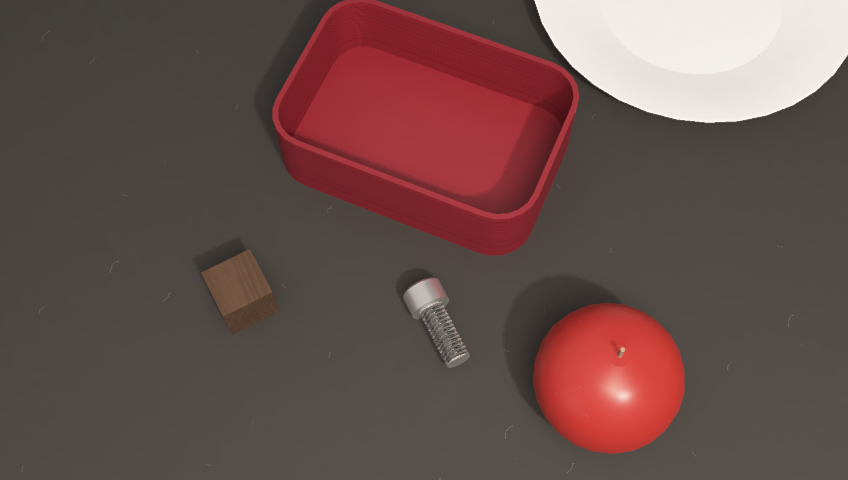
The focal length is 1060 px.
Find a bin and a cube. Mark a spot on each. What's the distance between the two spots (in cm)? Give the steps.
Bin: at (426, 124), depth: about 70.9 cm
Cube: at (240, 291), depth: about 62.8 cm
Offset across the image: about 15.4 cm
Depth offset = 70.9 - 62.8 = 8.1 cm
Straight-line distance = sqrt(offset across the image^2 + depth offset^2) = sqrt(15.4^2 + 8.1^2) = 17.4 cm
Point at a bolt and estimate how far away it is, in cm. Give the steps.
Location: (436, 319)
Edge pixels: (418, 282), (458, 364)
Apparent size = sqrt((458 - 418)^2 + (364 - 282)^2) = 91 px
Real size: about 5.5 cm
Depth = focal length * real size / apparent size = 1060 * 5.5 / 91 = 64.1 cm
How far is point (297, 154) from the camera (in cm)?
65.6
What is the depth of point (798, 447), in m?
0.62
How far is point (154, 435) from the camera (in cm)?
62.4
